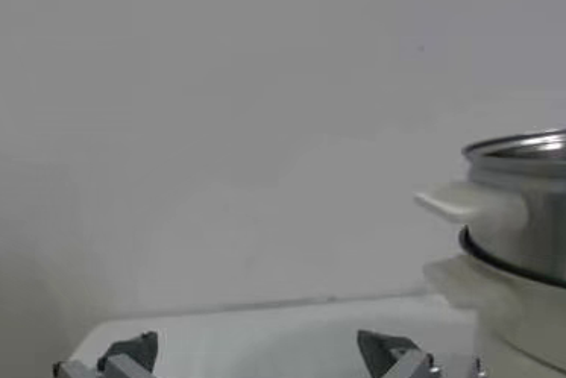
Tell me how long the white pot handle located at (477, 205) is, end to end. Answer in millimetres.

78 millimeters.

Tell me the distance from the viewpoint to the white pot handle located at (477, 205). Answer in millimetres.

313 millimeters.

